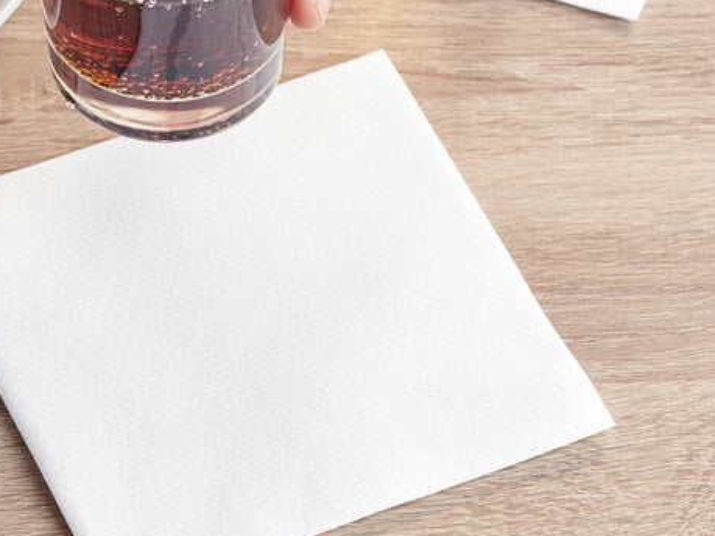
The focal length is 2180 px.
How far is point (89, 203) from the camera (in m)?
0.56
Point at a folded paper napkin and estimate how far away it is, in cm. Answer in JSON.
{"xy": [256, 327], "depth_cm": 54.4}
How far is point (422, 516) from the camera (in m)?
0.52
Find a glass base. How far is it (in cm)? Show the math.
Location: (167, 109)
Opposite edges: (70, 103), (273, 88)
Apparent size = √((273 − 70)² + (103 − 88)²) = 204 px
True size ≈ 4.9 cm
Distance = focal length × true size ÷ apparent size = 2180 × 4.9 ÷ 204 = 52.4 cm
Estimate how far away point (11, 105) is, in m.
0.59
